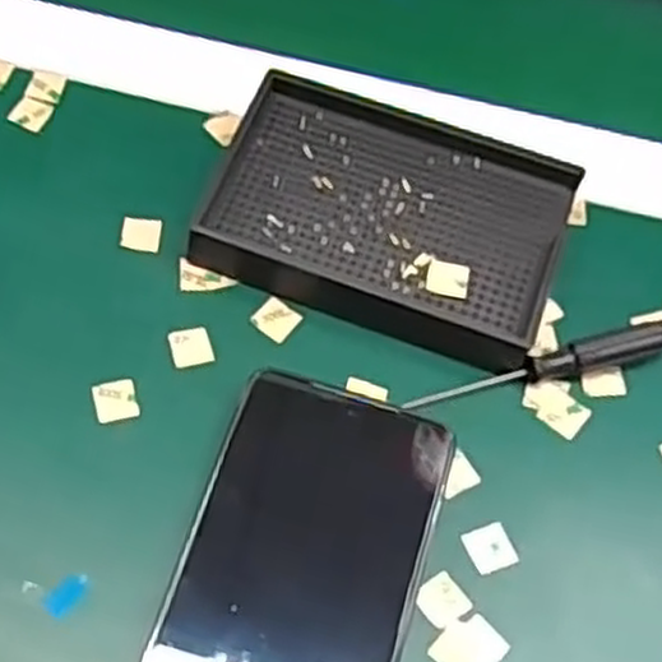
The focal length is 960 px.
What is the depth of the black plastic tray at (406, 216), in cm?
38.9
